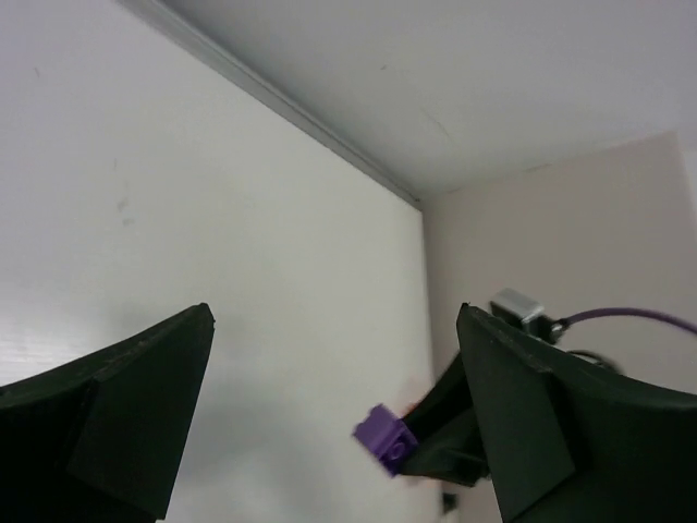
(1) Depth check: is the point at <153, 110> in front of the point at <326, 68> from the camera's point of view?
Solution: Yes.
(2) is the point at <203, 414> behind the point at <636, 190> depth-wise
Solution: No.
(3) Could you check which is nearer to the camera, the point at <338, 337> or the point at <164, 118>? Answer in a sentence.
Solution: The nearer to the camera, of the point at <338, 337> and the point at <164, 118>, is the point at <164, 118>.
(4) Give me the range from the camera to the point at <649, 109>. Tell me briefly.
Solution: The scene depth at the point at <649, 109> is 786 mm.
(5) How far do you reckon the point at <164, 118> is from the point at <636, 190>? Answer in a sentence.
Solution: Between the point at <164, 118> and the point at <636, 190>, the distance is 907 mm.
